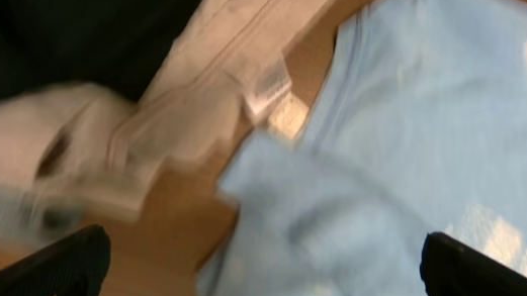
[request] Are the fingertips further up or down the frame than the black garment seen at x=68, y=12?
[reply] The fingertips are further down in the frame.
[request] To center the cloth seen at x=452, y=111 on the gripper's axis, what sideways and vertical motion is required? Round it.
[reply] Go 14 centimetres right and 3 centimetres down.
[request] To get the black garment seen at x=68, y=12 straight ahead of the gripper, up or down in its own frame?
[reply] You'd move up.
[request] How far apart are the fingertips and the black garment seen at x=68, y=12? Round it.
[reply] Looks like 11 centimetres.
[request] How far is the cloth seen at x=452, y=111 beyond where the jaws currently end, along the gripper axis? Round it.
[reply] 16 centimetres ahead.
